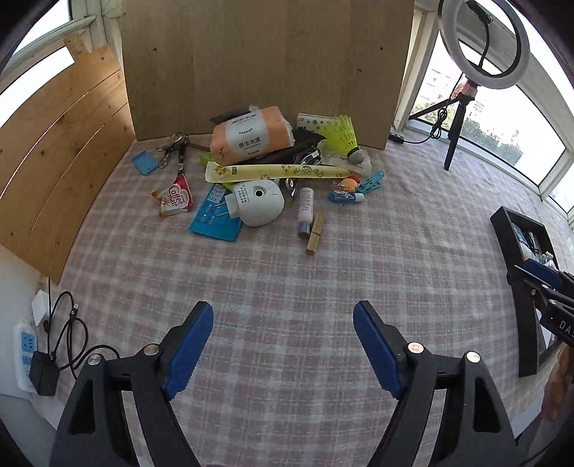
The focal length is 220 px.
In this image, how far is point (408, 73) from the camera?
0.31 meters

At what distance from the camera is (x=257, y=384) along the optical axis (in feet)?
0.63

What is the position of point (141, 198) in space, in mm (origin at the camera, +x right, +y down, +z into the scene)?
(-232, -73, 301)

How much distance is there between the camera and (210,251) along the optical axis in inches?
10.32

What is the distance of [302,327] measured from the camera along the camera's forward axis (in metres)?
0.22

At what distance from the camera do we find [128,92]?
0.29 metres

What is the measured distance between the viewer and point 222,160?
0.28 m

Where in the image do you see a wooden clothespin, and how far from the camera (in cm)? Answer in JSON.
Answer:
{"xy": [315, 237], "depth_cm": 26.4}

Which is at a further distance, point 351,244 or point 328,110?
point 328,110

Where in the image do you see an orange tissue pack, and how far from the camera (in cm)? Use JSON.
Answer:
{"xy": [251, 135], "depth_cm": 26.3}

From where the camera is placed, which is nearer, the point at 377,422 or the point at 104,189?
the point at 377,422

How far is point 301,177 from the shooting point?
283 mm

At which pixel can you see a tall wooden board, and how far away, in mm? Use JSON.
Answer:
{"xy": [269, 54], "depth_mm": 265}

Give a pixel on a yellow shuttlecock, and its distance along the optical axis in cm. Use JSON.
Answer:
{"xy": [344, 135], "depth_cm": 30.0}

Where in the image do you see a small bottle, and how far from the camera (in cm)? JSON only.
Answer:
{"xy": [305, 207], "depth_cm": 27.7}

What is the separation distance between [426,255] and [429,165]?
240 mm

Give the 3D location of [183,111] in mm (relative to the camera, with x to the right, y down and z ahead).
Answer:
(-197, -260, 344)

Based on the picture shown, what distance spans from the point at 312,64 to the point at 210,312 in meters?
0.38

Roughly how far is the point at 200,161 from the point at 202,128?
0.10 meters

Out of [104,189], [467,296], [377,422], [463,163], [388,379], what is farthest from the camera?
[463,163]

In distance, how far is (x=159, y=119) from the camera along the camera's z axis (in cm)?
35.3

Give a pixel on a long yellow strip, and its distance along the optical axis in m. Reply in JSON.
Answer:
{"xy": [273, 171], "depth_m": 0.257}

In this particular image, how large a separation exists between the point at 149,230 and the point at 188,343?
25.6 cm
